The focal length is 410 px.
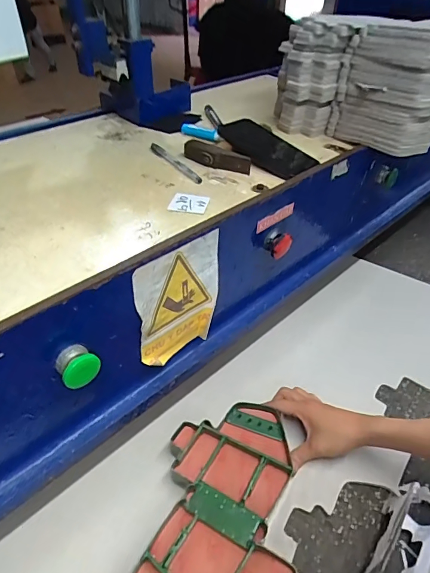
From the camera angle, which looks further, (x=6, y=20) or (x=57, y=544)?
(x=6, y=20)

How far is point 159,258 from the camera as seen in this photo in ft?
1.44

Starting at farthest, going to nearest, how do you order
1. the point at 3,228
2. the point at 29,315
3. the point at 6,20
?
the point at 6,20
the point at 3,228
the point at 29,315

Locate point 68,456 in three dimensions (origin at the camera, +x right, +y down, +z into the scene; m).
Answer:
(-0.168, 0.194, 0.466)

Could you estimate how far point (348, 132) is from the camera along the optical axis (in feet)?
2.24

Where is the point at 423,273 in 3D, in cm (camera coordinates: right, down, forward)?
(46.8, -2.9, 91.7)

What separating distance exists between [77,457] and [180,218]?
308mm

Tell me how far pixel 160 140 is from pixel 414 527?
0.66m

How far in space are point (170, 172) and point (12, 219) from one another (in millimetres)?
226

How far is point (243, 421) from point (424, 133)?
50.8 centimetres

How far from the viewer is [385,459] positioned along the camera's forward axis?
58.8cm

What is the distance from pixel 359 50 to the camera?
0.63m

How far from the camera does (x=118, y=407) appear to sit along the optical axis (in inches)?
20.13

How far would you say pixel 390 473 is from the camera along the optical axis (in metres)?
0.58

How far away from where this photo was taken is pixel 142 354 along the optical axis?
0.51m

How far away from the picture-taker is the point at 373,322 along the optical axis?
0.86 meters

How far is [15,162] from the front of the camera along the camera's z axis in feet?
1.99

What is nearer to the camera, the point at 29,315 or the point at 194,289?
the point at 29,315

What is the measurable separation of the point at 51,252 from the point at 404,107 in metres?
0.53

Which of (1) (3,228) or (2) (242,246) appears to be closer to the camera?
(1) (3,228)

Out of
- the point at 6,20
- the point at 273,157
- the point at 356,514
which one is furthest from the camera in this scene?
the point at 273,157

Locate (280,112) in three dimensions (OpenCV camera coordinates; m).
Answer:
(0.122, -0.323, 0.756)

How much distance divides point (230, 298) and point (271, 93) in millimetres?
589
